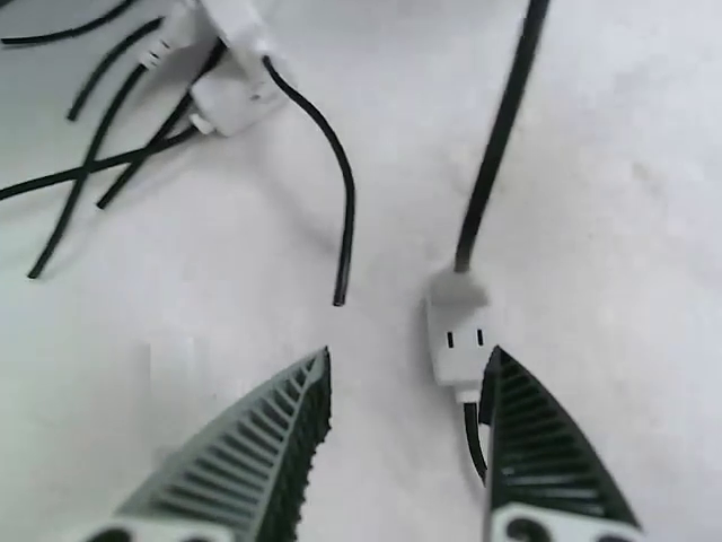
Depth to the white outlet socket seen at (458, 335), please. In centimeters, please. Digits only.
21.6
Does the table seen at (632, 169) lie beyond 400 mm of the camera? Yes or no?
No
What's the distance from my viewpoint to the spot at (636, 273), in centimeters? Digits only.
21.9
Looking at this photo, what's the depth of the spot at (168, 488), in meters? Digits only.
0.083
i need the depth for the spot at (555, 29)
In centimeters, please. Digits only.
25.5
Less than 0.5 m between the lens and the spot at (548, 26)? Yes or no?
Yes
